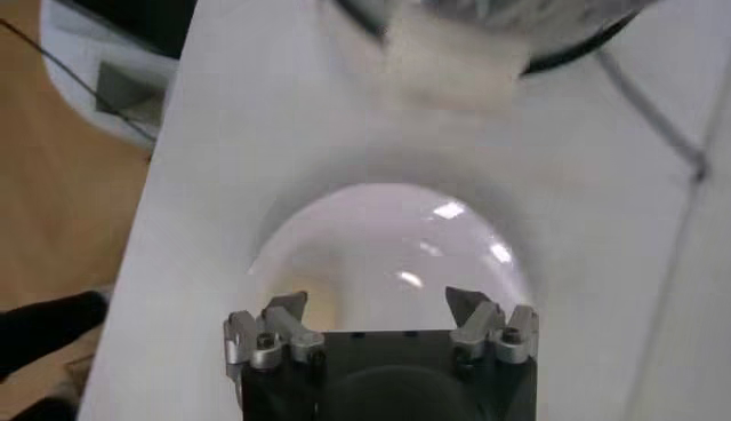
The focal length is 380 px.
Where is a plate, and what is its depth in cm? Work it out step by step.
Location: (388, 247)
Opposite edges: (256, 259), (511, 254)
Apparent size = √((511 − 256)² + (259 − 254)²) = 255 px
Actual size ≈ 27.0 cm
Depth = focal length × actual size / apparent size = 380 × 27.0 / 255 = 40.2 cm
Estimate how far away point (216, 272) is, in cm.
41.5
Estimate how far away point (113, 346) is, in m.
0.411
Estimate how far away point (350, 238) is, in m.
0.410
